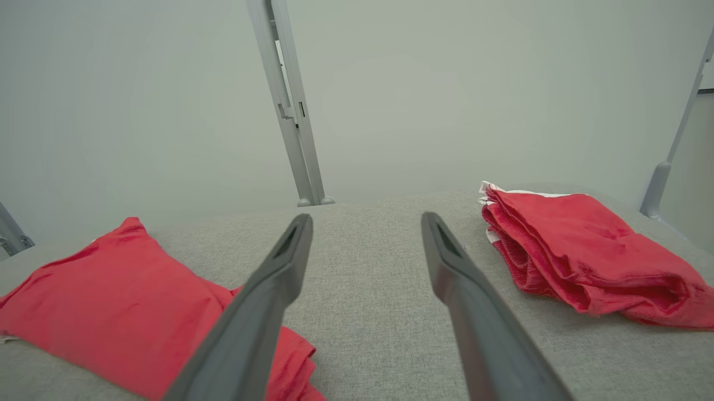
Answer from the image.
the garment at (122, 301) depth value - 0.258 metres
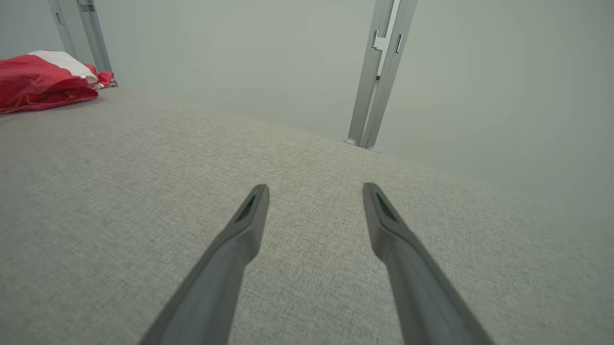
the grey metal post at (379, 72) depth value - 0.545 metres
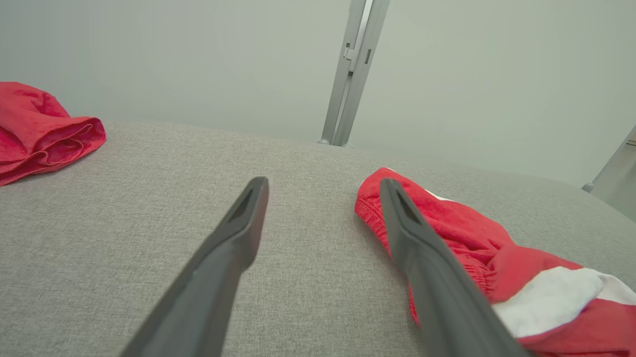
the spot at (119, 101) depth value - 0.682 metres
